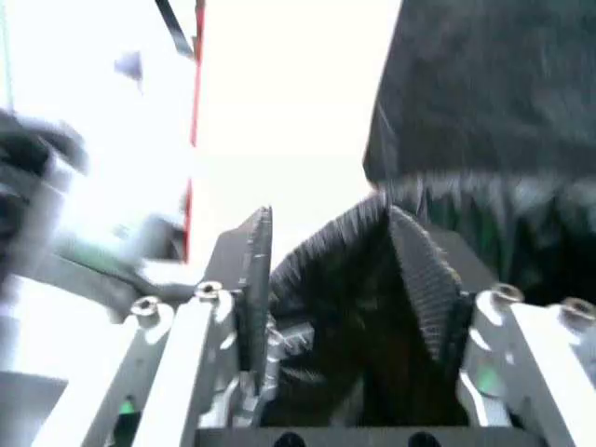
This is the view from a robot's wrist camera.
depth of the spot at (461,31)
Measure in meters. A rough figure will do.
About 0.36 meters from the camera.
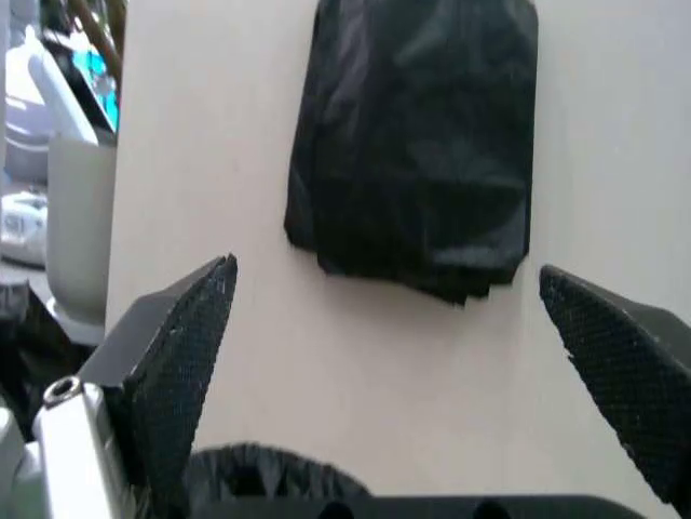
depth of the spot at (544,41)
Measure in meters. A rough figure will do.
About 0.45 meters from the camera.
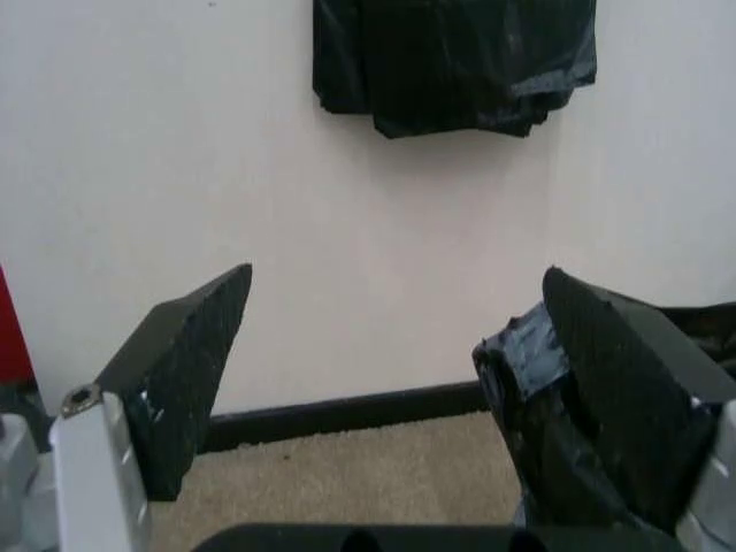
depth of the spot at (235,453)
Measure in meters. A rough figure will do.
About 0.60 meters from the camera.
